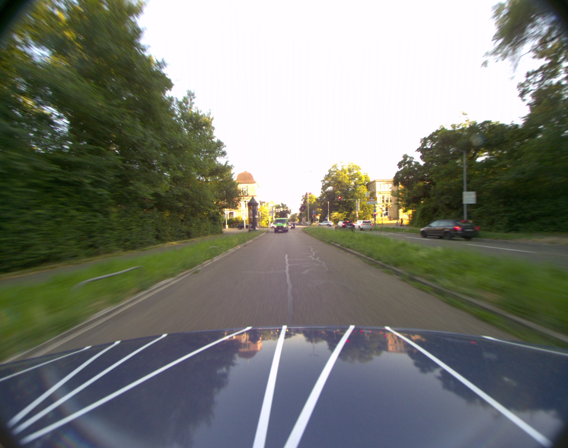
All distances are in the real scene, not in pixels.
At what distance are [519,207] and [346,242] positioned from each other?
16.2m

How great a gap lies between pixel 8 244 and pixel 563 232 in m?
28.9

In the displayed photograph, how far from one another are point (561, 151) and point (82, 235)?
25436 mm

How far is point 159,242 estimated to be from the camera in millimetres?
14010

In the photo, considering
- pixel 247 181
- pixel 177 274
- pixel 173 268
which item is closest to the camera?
pixel 177 274

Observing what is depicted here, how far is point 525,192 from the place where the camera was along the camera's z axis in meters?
16.1

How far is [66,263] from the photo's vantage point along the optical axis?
7565 millimetres

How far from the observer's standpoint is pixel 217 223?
24974 millimetres

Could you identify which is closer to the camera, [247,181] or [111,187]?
[111,187]

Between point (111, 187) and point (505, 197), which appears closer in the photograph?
point (111, 187)

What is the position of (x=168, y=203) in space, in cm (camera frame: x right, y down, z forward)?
(-806, -160, 1376)

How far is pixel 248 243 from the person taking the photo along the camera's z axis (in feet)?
53.2

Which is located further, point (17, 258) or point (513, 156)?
point (513, 156)

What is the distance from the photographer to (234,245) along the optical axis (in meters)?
12.9

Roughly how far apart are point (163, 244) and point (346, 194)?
70866 mm

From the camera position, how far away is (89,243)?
27.2 feet

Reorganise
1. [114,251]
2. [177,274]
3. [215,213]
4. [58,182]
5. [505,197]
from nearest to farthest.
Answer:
[177,274]
[58,182]
[114,251]
[505,197]
[215,213]

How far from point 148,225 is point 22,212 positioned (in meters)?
5.55

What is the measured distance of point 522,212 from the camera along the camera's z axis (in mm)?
16350

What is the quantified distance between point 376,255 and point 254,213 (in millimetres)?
21966

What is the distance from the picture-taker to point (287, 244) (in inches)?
597

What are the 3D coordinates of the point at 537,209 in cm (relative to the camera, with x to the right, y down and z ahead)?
(1925, -127, 1522)

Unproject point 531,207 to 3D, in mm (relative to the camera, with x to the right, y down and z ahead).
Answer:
(19201, -1431, 15536)
